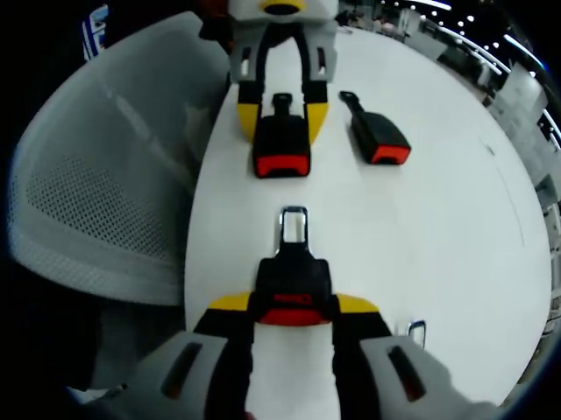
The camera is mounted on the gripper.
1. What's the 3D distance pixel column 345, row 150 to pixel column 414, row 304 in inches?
around 6.6 inches
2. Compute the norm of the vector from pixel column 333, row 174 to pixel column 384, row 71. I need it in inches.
around 16.6 inches
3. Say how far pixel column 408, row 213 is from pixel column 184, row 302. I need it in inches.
around 8.6 inches
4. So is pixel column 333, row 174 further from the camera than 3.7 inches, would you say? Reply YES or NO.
YES
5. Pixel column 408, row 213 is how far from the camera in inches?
around 6.0 inches
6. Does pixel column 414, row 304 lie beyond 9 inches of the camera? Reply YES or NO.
NO
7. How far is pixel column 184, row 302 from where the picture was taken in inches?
around 4.9 inches
